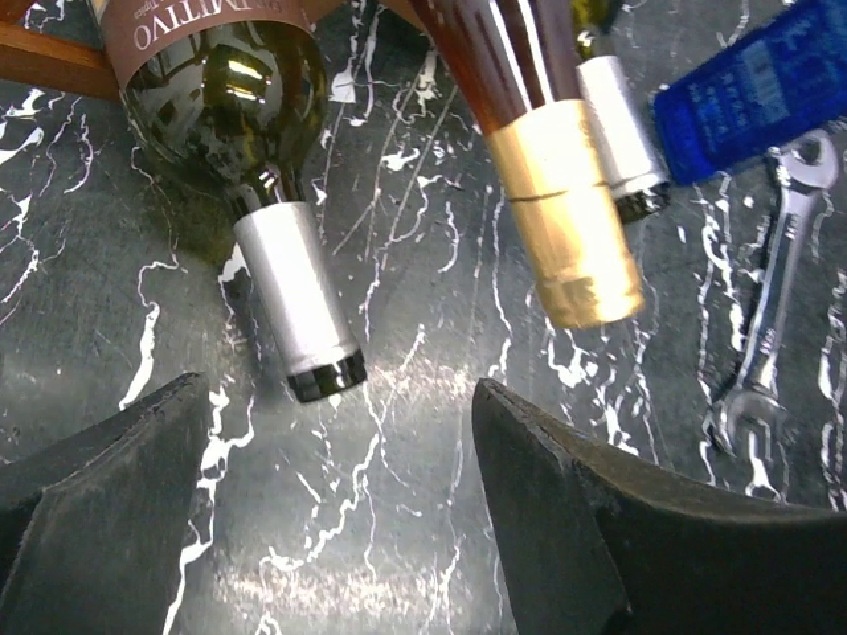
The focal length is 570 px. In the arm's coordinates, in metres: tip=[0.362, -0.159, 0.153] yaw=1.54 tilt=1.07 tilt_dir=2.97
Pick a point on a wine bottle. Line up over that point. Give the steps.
Wine bottle: pixel (627, 152)
Going straight down, the gripper lands at: (305, 399)
Error right in the picture ≈ 0.131 m
Error up in the picture ≈ 0.101 m
Picture right, in the arm's axes = (cos(yaw), sin(yaw)) = (cos(1.54), sin(1.54)) = (0.031, 1.000)
Picture up, in the arm's axes = (-sin(yaw), cos(yaw)) = (-1.000, 0.031)
Move = error right × picture right + error up × picture up = 0.131 × (0.031, 1.000) + 0.101 × (-1.000, 0.031) = (-0.097, 0.134) m
Target = tip + move = (0.362, -0.159) + (-0.097, 0.134) = (0.265, -0.025) m
Distance to move = √((-0.097)² + 0.134²) = 0.165 m
Lined up already (within 0.02 m)? 0.165 ≥ 0.02, so no
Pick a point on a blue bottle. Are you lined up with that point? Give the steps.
Blue bottle: pixel (830, 56)
Going straight down, the gripper lands at: (305, 399)
Error right in the picture ≈ 0.234 m
Error up in the picture ≈ 0.154 m
Picture right, in the arm's axes = (cos(yaw), sin(yaw)) = (cos(1.54), sin(1.54)) = (0.031, 1.000)
Picture up, in the arm's axes = (-sin(yaw), cos(yaw)) = (-1.000, 0.031)
Move = error right × picture right + error up × picture up = 0.234 × (0.031, 1.000) + 0.154 × (-1.000, 0.031) = (-0.147, 0.239) m
Target = tip + move = (0.362, -0.159) + (-0.147, 0.239) = (0.215, 0.080) m
Distance to move = √((-0.147)² + 0.239²) = 0.281 m
Lined up (within 0.02 m)? 0.281 ≥ 0.02, so no
